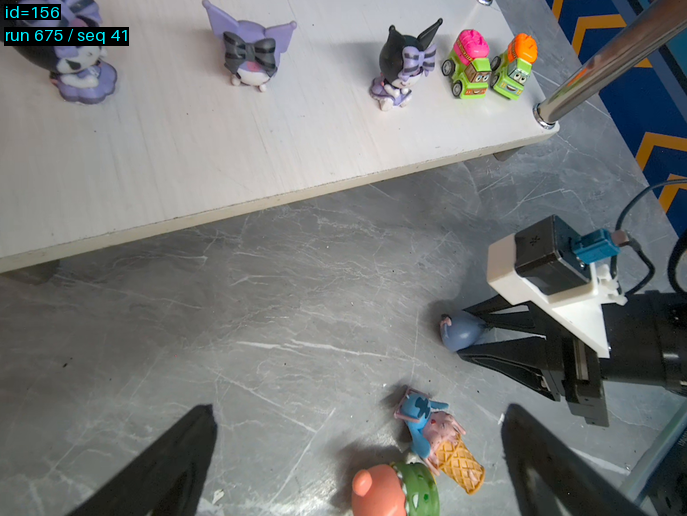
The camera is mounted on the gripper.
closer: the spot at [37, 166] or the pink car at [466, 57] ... The spot at [37, 166]
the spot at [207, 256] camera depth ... 24.1 cm
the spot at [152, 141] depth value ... 18.6 cm
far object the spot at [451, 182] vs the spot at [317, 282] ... The spot at [451, 182]
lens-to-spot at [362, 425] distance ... 24.3 cm
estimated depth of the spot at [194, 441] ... 8.6 cm
